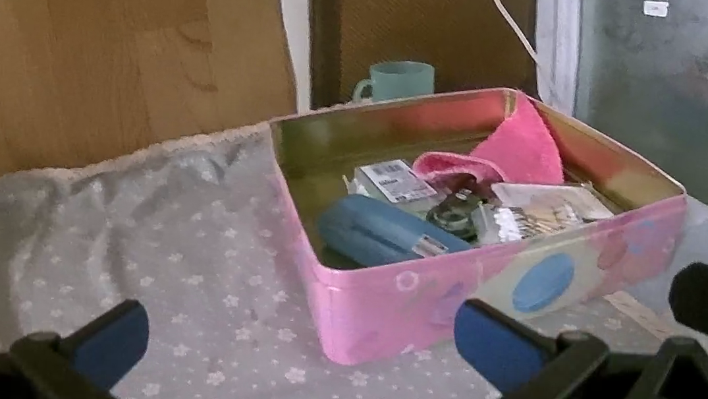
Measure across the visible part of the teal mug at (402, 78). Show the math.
Actual span ≈ 9.3 cm
Opposite edges: (357, 85), (434, 74)
Span in the image = √((434 - 357)² + (85 - 74)²) = 78 px
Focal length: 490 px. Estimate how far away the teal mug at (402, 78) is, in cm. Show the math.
Depth = focal length × actual span / span in the image = 490 × 9.3 / 78 = 58.4 cm
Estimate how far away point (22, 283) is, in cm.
38.2
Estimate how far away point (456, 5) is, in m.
0.583
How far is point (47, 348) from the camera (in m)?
0.085
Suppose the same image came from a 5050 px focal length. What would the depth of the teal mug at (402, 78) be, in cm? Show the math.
Depth = focal length × actual span / span in the image = 5050 × 9.3 / 78 = 602.1 cm
